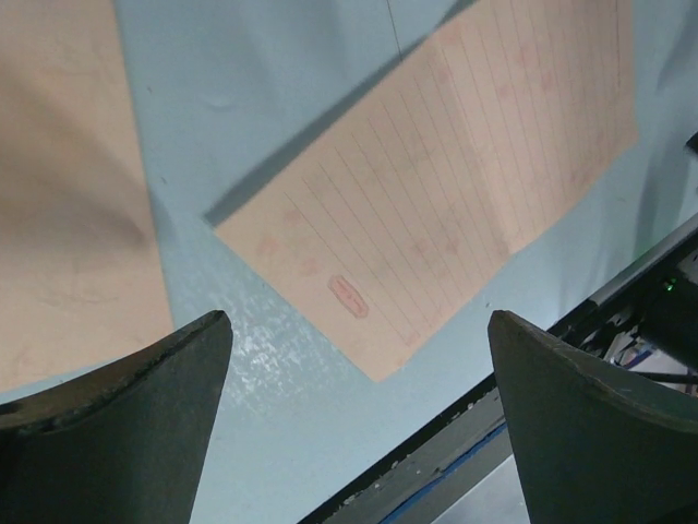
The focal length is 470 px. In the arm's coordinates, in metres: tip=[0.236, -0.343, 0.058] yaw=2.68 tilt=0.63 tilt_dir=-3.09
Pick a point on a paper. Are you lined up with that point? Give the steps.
Paper: pixel (473, 146)
Where the gripper would land if lowered vertically: (292, 254)
Error right in the image ≈ 0.090 m
Error up in the image ≈ 0.027 m
Image right, in the arm's axes = (cos(yaw), sin(yaw)) = (cos(2.68), sin(2.68)) = (-0.895, 0.445)
Image up, in the arm's axes = (-sin(yaw), cos(yaw)) = (-0.445, -0.895)
Move = error right · image right + error up · image up = 0.090 · (-0.895, 0.445) + 0.027 · (-0.445, -0.895) = (-0.093, 0.016) m
New position = tip + move = (0.236, -0.343) + (-0.093, 0.016) = (0.143, -0.327) m
Distance to move = √((-0.093)² + 0.016²) = 0.094 m
Lined up (within 0.02 m)? 0.094 ≥ 0.02, so no
